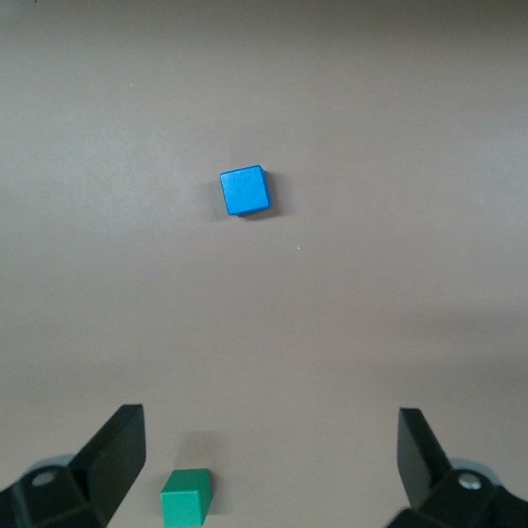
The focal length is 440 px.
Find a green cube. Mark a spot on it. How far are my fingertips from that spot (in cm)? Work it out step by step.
Where the fingertips would meet: pixel (275, 418), depth: about 16.4 cm
Green cube: pixel (187, 497), depth: about 55.2 cm
Ahead = object depth - fingertip depth = 55.2 - 16.4 = 38.8 cm
Right of the fingertips: about -13.9 cm
Down from the fingertips: about 24.4 cm
Distance = sqrt(ahead^2 + right^2 + down^2) = sqrt(38.8^2 + (-13.9)^2 + 24.4^2) = 47.9 cm
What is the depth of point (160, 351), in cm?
57.3
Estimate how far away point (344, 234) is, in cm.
55.5
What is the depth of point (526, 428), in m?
0.577
